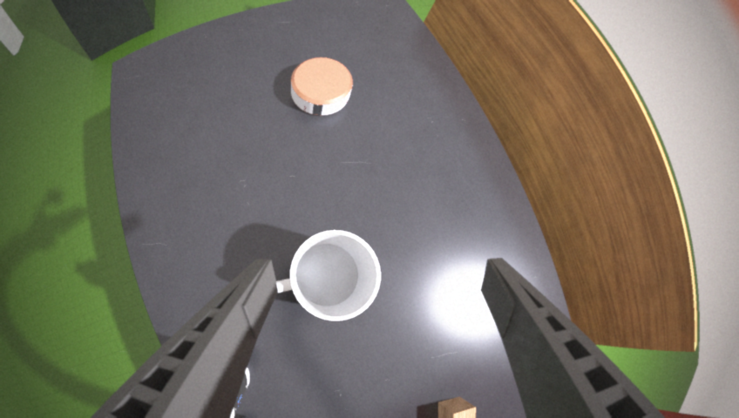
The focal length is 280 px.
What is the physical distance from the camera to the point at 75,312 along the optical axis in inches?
26.22

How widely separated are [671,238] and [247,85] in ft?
2.408

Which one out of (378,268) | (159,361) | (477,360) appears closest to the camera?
(159,361)

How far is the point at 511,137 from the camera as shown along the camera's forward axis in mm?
578

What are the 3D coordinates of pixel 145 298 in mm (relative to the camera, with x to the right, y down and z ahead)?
(-283, 113, 268)

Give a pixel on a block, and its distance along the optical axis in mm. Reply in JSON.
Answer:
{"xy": [456, 408], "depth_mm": 299}

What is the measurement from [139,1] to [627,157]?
1875 mm

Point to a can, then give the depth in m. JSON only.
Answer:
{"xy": [321, 85], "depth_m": 0.351}

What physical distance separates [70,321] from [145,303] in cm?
110.8

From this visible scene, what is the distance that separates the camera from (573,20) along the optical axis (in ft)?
1.046

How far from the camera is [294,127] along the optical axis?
366 mm

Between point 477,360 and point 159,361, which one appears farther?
point 477,360

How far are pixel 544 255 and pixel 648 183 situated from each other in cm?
23.5

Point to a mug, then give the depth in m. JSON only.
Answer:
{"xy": [334, 275], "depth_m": 0.332}

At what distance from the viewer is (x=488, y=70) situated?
0.551 m

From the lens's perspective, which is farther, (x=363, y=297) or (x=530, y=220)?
(x=530, y=220)

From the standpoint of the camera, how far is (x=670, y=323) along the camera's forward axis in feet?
0.961

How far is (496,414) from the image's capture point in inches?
13.39

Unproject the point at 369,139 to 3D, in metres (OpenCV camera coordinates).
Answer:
(0.001, -0.097, 0.389)

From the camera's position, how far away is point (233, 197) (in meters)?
0.327
